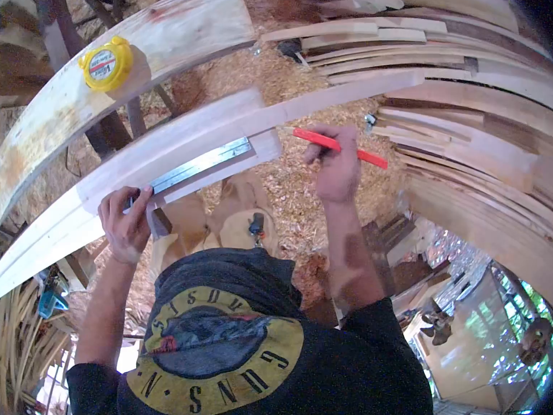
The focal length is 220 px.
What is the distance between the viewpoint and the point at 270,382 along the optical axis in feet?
0.550

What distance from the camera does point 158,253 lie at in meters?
0.535

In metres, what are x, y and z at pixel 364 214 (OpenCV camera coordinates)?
(0.613, 0.046, 1.452)

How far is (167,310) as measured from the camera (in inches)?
10.53

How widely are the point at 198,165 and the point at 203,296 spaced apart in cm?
21.0

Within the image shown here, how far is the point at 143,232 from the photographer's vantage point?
34.9 cm

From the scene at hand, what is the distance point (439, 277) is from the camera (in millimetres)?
1322

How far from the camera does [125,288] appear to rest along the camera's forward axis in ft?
1.028

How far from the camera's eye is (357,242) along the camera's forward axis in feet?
1.117

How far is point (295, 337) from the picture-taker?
0.218 metres

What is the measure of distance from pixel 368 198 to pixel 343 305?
1189 mm

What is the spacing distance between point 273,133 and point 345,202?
17.0 centimetres

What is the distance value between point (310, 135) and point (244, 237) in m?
0.324

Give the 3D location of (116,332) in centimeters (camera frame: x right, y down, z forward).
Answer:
(-27.8, 22.3, 26.9)

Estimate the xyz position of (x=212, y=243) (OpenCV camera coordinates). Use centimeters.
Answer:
(-15.7, 8.8, 52.1)

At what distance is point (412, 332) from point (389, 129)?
3205mm

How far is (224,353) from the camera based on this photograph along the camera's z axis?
0.648 ft
